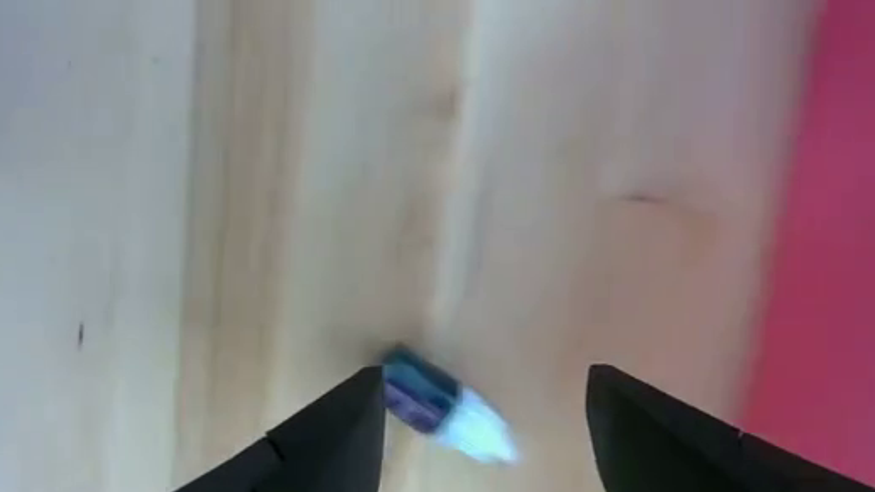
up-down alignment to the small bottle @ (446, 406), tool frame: Down: 0.028 meters.
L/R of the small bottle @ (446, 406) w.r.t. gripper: Left.
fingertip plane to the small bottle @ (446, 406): 0.042 meters.
